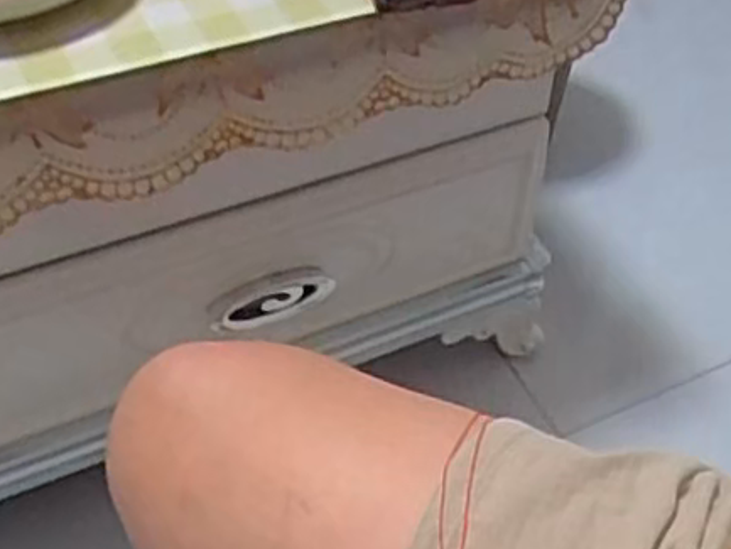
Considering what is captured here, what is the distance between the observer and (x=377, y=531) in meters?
0.44

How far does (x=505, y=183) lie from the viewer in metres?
0.97

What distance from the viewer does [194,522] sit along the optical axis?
1.518 feet

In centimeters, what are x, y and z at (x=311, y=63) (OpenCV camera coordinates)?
(-3.7, -14.9, 72.4)

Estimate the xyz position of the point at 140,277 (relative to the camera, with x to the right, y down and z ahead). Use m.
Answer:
(-0.180, 0.003, 0.833)

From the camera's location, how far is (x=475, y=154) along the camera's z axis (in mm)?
916

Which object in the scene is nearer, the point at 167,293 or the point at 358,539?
the point at 358,539

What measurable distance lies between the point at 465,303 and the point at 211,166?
1.255ft

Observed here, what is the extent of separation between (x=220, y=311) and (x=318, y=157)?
182 mm

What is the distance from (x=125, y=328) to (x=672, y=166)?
3.092 ft

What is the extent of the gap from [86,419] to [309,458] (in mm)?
515

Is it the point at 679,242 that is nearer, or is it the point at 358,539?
the point at 358,539

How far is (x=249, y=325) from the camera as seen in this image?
890mm

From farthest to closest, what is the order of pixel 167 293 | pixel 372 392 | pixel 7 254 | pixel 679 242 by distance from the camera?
pixel 679 242, pixel 167 293, pixel 7 254, pixel 372 392

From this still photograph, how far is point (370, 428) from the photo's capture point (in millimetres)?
463

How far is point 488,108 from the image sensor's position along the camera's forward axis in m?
0.86

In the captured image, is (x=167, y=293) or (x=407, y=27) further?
(x=167, y=293)

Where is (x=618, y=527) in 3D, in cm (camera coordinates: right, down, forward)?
(10.8, 10.7, 42.4)

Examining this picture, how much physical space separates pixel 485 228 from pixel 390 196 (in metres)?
0.14

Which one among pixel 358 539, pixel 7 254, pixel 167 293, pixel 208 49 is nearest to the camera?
pixel 358 539

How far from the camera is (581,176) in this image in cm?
144.2

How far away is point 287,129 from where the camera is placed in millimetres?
747

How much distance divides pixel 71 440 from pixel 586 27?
22.54 inches
